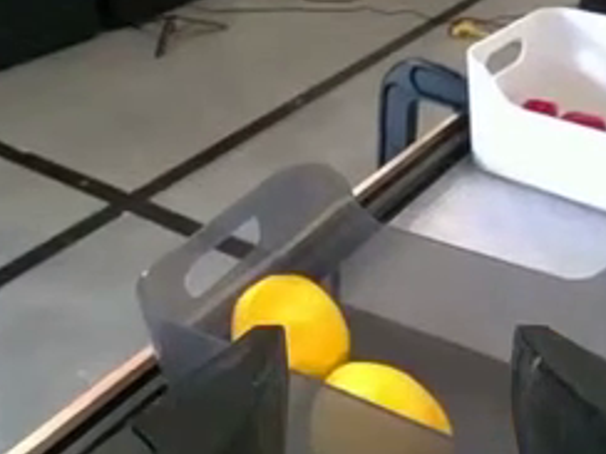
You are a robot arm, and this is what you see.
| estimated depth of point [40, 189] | 2310 mm |
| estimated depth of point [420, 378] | 394 mm |
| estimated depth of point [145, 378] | 384 mm |
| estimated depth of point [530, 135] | 514 mm |
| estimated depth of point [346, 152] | 2418 mm |
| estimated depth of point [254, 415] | 78 mm |
